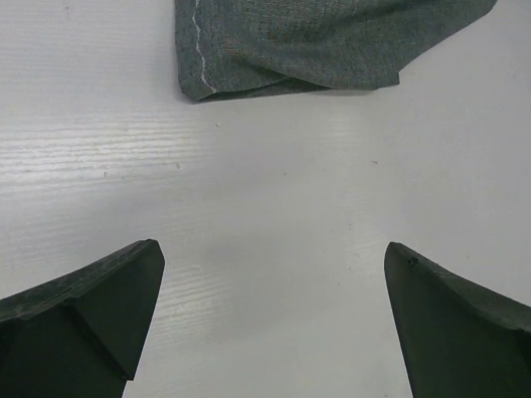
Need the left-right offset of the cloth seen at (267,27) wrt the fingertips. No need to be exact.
1 cm left
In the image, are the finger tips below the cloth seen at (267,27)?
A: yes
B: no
A: yes
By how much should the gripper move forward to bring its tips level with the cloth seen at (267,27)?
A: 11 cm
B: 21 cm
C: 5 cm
B: 21 cm
